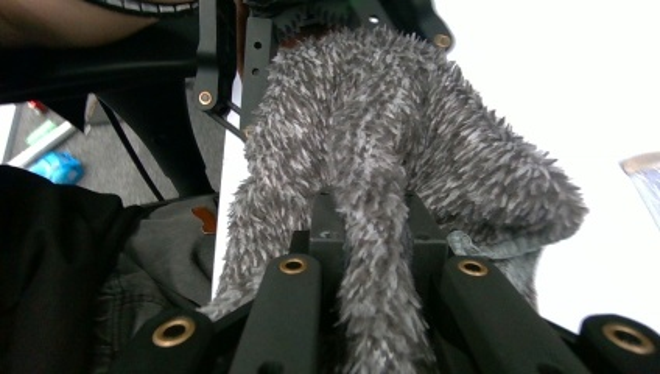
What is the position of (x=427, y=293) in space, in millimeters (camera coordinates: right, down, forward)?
(22, 24, 76)

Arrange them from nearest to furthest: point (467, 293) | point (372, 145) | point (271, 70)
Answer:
point (467, 293), point (372, 145), point (271, 70)

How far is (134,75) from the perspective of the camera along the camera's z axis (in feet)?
1.02

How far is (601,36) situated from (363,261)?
1.171ft

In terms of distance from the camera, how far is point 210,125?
1169 millimetres

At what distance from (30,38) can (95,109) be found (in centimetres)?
118.4

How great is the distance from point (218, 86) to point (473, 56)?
0.26m

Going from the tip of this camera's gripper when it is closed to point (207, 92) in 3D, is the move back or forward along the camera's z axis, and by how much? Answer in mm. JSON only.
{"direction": "forward", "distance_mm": 20}

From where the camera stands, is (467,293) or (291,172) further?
(291,172)

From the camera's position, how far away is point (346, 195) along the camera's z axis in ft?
0.28

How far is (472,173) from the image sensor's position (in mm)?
91

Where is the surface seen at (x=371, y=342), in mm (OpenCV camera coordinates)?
(8, 29, 63)

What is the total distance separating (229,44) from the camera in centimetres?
14.1

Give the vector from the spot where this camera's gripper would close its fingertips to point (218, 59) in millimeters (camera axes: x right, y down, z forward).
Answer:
(-52, -56, 20)

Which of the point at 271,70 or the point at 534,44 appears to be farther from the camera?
the point at 534,44

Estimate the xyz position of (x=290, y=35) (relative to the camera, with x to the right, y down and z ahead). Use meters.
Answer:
(-0.017, -0.064, 0.141)

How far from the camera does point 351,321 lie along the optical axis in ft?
0.22

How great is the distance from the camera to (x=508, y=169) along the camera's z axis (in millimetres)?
85

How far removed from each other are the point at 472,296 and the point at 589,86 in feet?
1.00

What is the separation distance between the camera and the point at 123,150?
1183mm

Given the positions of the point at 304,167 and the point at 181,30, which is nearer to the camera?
the point at 304,167

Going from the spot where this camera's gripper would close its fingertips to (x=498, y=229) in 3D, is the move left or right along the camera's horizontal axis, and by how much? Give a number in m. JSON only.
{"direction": "right", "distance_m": 0.038}

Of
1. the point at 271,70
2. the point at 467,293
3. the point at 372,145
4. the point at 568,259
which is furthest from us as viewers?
the point at 568,259

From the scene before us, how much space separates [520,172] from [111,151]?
4.509ft

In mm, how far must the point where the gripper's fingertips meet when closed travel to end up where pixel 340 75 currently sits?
46

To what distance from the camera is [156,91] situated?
35.3 cm
